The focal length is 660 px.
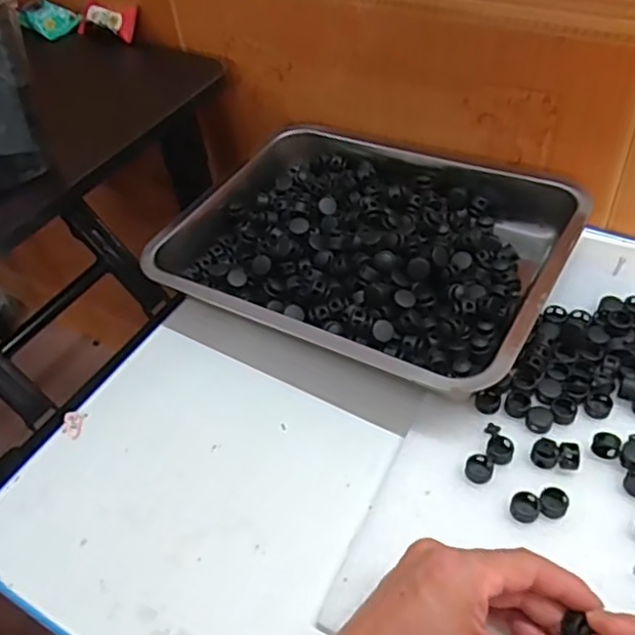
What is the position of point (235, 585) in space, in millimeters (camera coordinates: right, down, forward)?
(-50, 163, 402)

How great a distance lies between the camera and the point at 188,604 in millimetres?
397

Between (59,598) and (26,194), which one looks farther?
(26,194)

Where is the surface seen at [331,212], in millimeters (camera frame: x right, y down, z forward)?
(12, -89, 563)

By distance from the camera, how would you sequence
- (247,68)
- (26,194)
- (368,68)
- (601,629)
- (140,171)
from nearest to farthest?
(601,629) → (26,194) → (368,68) → (247,68) → (140,171)

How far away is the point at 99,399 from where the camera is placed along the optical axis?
51.1cm

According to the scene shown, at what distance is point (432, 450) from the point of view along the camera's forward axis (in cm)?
44.1

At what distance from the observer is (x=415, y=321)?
0.489 m

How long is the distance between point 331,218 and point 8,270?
3.695 ft

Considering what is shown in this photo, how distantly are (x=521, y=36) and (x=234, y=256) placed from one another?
0.955ft

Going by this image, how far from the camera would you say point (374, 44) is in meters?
0.579

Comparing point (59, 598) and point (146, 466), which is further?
point (146, 466)

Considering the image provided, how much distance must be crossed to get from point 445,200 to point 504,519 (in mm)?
289

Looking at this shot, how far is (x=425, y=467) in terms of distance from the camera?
0.434 metres

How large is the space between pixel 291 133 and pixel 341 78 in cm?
7.3

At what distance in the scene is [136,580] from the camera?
1.344 feet

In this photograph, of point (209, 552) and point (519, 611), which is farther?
point (209, 552)

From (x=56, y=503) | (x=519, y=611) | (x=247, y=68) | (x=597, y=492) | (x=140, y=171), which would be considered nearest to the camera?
(x=519, y=611)

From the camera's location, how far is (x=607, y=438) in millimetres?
417

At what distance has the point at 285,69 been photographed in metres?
0.646

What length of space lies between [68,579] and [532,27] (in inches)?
19.96

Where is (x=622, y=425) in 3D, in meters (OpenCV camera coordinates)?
(0.202, 0.072, 0.438)

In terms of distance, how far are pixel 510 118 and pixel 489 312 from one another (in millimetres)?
181
